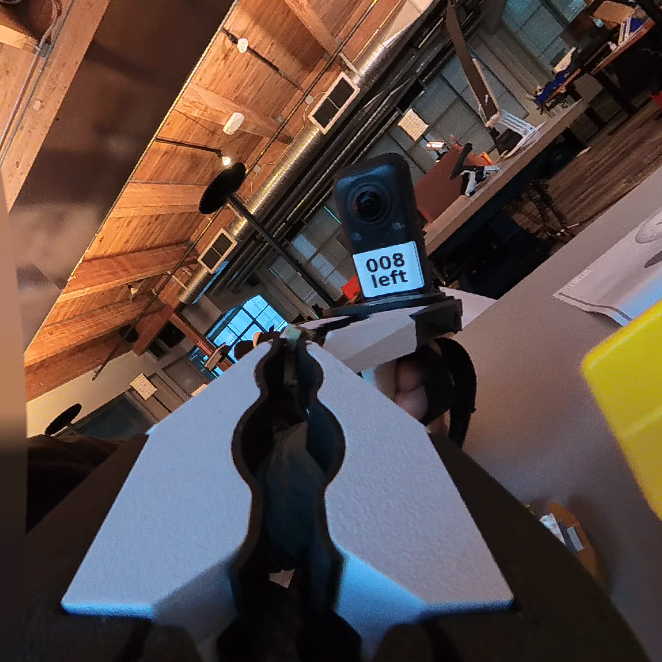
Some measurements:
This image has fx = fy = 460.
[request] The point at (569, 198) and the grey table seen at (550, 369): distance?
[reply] around 4.78 meters
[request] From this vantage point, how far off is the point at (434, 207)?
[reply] around 3.00 meters
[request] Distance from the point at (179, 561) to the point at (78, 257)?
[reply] around 3.75 meters
